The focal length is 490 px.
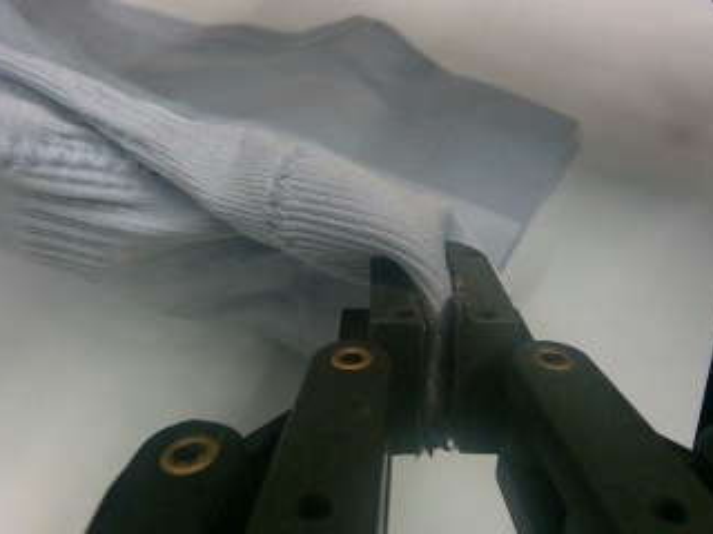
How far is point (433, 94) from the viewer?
0.259 m

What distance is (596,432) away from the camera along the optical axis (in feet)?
0.185

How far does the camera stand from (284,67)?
0.265m

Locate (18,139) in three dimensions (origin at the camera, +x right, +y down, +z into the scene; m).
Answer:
(-0.074, -0.028, 0.109)

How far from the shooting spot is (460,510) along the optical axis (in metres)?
0.171

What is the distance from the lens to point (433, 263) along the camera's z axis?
9.4 centimetres

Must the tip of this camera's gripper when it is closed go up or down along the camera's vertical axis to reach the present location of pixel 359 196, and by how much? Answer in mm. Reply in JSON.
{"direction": "up", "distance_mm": 22}

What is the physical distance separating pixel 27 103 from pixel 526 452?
0.408 ft

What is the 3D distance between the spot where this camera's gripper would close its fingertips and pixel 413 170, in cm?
13.2

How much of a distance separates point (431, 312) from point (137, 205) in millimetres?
82

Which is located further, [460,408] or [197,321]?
[197,321]

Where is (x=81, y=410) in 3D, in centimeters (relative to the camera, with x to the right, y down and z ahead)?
(-10.6, 5.6, 19.1)

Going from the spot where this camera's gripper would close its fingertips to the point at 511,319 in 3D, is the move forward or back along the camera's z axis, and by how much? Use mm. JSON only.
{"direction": "back", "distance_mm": 34}

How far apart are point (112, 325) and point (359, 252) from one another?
15.2 centimetres

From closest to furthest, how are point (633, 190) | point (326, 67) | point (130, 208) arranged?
point (130, 208), point (633, 190), point (326, 67)

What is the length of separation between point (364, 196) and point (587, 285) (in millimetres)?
156

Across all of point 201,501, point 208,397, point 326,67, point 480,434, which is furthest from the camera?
point 326,67

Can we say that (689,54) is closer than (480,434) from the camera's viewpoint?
No

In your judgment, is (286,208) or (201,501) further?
(286,208)

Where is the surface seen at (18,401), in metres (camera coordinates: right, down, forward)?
(-0.132, 0.053, 0.194)

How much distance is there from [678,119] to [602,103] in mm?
42

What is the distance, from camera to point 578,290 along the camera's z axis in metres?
0.211

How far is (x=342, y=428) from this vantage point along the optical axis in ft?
0.194

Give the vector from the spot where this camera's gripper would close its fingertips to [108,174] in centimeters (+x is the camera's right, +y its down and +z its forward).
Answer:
(-7.4, -3.0, 0.5)

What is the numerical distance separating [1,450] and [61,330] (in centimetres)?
4.8

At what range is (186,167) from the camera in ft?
0.355

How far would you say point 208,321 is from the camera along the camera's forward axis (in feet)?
0.680
